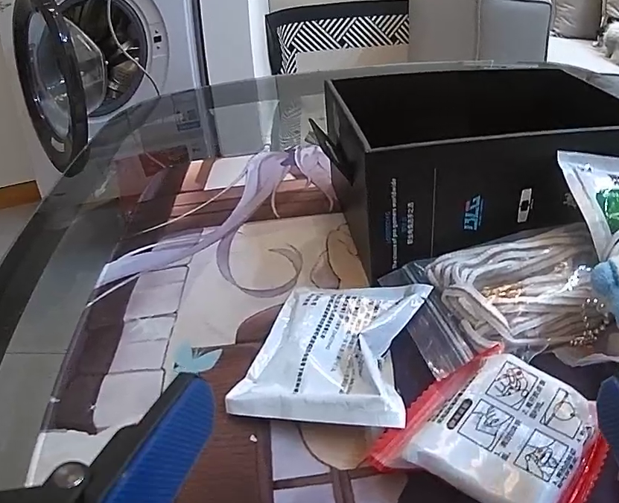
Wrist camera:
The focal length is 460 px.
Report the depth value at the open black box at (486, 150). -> ~18.8 cm.
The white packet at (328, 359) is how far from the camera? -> ~17.8 cm.
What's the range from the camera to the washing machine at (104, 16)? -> ~100.9 cm.
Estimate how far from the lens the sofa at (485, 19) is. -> ~84.7 cm.
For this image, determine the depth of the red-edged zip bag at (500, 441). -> ~12.2 cm.
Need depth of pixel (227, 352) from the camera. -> ~20.5 cm.
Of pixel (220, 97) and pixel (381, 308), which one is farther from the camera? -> Pixel (220, 97).
